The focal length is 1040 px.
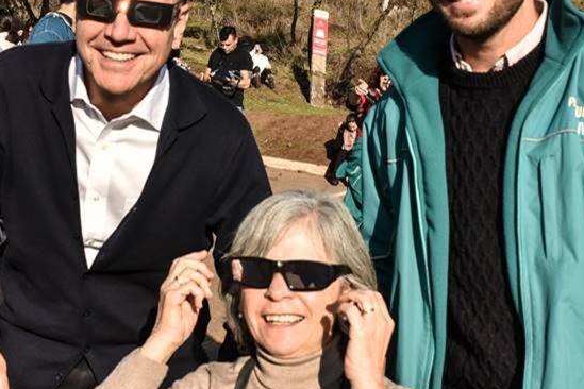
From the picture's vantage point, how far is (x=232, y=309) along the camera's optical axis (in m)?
2.57

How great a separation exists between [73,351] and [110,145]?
53 cm

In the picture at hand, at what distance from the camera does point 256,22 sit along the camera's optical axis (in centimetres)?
2635

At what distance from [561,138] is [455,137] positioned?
282 mm

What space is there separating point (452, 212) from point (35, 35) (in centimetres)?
455

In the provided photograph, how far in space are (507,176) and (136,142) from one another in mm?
1002

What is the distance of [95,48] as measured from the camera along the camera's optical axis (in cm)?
252

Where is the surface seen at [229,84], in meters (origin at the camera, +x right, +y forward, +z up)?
(-0.72, 12.42, 1.28)

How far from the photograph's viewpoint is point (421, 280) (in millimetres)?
2288

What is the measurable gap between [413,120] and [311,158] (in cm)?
1282

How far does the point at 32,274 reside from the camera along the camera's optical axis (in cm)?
271

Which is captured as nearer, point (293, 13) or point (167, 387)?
point (167, 387)

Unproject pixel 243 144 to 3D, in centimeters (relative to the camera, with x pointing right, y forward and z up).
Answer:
(-13, 278, 13)

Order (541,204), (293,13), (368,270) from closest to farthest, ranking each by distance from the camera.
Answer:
(541,204)
(368,270)
(293,13)

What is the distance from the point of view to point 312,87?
21.4 metres

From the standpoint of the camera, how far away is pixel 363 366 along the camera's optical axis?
7.18ft

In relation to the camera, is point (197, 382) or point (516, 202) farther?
point (197, 382)

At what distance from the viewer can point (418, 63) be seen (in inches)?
93.6

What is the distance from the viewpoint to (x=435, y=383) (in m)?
2.26

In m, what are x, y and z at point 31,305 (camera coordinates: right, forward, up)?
(-0.66, 2.71, -0.28)

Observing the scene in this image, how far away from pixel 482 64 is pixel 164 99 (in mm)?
863

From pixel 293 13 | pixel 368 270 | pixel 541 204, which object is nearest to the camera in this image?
pixel 541 204

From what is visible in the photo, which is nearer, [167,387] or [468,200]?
[468,200]
